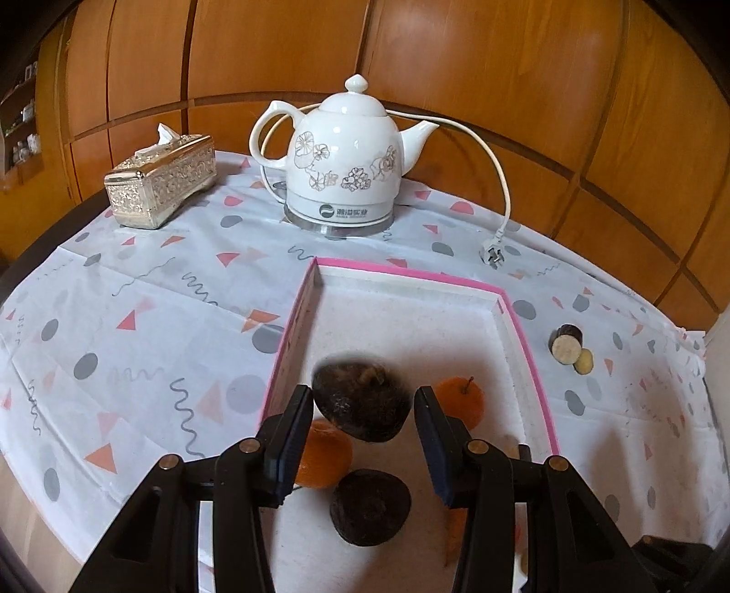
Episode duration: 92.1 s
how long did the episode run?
92.1 s
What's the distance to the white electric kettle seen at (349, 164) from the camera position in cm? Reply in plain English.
Depth: 27.0 cm.
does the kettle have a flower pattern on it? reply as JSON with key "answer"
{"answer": "yes"}
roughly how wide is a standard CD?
A standard CD is about 12 cm across.
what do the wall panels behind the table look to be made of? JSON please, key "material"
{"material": "wood"}
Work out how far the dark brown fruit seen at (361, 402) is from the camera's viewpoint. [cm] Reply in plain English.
It's 10.9 cm away.
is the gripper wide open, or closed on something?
It's closed on a dark, round object.
